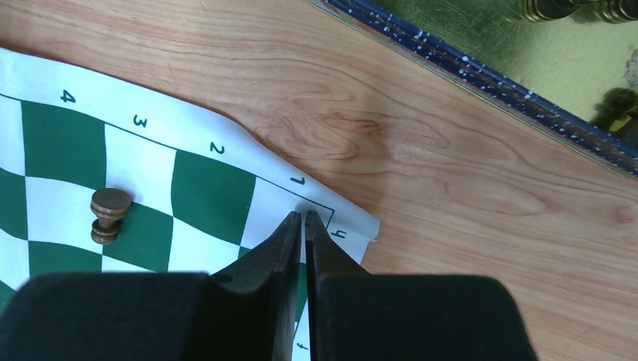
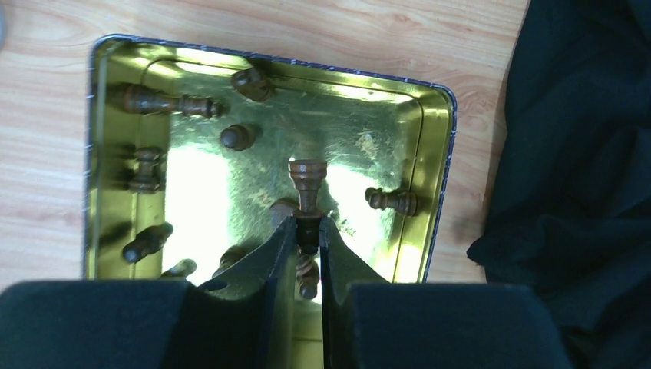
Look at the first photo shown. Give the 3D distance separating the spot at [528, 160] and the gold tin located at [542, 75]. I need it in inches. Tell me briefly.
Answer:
About 1.3 inches apart.
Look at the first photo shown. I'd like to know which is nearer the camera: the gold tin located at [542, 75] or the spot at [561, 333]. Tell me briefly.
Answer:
The gold tin located at [542, 75], it seems.
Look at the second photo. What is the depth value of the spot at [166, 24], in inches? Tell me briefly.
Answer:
7.6 inches from the camera.
